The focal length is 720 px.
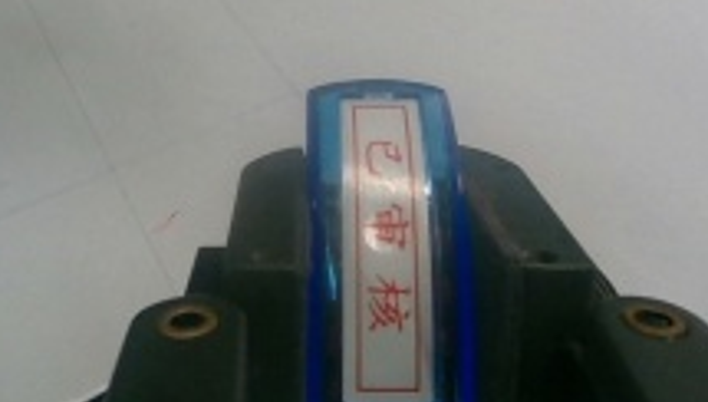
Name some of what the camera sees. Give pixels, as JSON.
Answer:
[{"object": "stamp", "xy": [390, 268]}]

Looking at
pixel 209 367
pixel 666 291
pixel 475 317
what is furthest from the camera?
pixel 666 291

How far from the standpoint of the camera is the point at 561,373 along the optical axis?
78mm

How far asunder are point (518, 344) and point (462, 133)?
0.813 ft

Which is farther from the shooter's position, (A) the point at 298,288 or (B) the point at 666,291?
(B) the point at 666,291

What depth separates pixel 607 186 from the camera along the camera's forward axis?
0.298 metres

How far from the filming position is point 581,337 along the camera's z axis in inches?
2.97

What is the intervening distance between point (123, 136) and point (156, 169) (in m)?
0.028

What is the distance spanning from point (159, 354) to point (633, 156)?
28.0 centimetres

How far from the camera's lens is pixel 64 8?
0.382 metres

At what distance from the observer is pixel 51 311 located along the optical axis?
0.870 feet

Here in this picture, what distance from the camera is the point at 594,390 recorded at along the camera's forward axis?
0.071 m

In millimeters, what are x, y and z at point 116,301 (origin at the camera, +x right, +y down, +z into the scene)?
(-90, 38, 267)

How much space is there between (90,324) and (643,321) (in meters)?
0.228

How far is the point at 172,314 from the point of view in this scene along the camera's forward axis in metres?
0.071

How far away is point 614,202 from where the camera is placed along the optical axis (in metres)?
0.292

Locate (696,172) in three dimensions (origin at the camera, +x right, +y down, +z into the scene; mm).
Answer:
(140, -12, 302)

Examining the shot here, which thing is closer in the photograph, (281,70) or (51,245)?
(51,245)
